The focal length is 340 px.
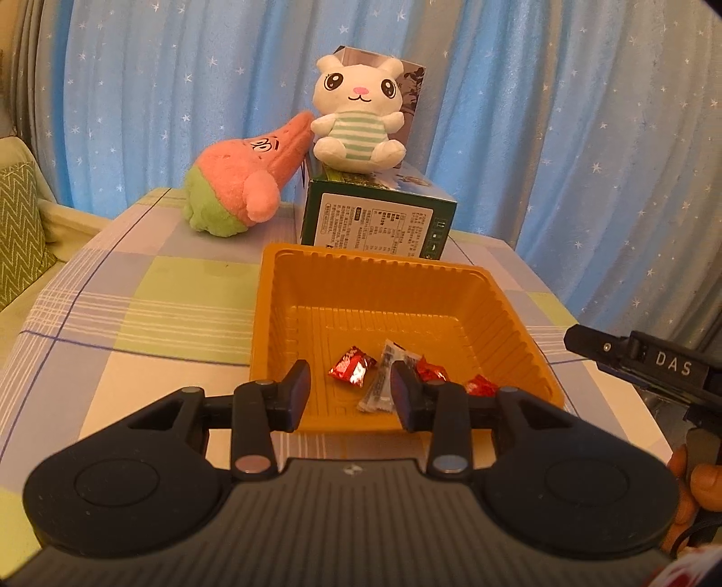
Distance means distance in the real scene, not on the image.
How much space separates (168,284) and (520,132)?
0.74m

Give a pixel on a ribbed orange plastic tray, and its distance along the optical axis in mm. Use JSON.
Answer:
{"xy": [506, 312], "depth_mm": 348}

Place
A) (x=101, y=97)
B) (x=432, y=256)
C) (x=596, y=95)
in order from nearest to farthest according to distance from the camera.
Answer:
(x=432, y=256), (x=596, y=95), (x=101, y=97)

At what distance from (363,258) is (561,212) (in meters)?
0.68

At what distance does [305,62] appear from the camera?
2.077 feet

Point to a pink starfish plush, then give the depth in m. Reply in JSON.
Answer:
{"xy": [244, 185], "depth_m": 0.433}

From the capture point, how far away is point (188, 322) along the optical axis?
0.33 metres

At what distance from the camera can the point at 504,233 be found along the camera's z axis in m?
0.74

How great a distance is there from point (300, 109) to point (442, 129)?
328 mm

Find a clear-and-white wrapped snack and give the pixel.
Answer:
[382, 380]

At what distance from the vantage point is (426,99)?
0.58m

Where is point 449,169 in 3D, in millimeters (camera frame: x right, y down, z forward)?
(238, -283, 763)

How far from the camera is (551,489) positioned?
4.6 centimetres

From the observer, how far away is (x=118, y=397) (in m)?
0.23

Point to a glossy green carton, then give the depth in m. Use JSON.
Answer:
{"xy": [379, 221], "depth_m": 0.436}

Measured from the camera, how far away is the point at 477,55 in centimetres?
59.1

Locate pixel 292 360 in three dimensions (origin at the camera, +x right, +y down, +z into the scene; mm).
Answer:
(-57, 71, 315)

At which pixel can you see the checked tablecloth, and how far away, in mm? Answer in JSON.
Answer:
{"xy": [136, 316], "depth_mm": 309}

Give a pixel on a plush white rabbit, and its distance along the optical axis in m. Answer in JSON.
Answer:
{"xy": [359, 122], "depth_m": 0.396}

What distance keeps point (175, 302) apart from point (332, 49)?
0.62 metres

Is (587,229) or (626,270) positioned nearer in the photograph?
(587,229)

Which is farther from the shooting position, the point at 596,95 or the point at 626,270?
the point at 626,270

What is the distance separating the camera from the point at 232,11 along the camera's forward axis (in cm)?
53.7
